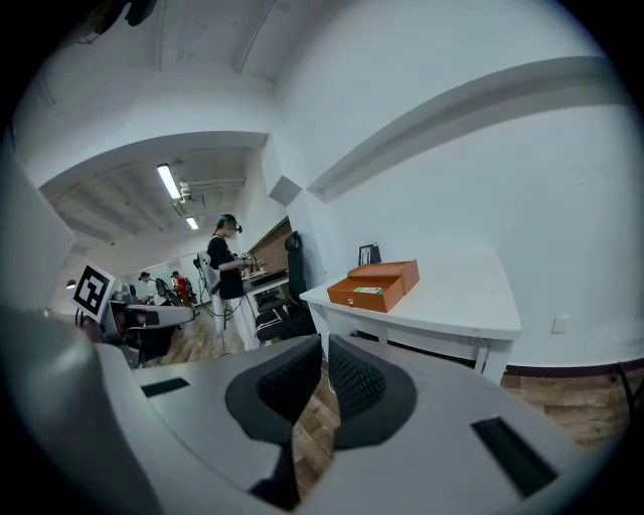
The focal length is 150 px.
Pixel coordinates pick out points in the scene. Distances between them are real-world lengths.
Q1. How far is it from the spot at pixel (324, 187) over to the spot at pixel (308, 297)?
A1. Somewhere around 108.7 cm.

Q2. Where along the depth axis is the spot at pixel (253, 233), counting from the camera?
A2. 338.5 cm, roughly.

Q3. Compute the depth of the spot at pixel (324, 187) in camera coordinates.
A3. I'd estimate 139.4 cm.

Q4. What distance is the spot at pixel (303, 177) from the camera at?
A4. Estimated at 133.6 cm.

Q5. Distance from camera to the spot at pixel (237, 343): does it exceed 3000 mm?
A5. no

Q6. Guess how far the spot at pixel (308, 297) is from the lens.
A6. Roughly 77.3 cm from the viewpoint.

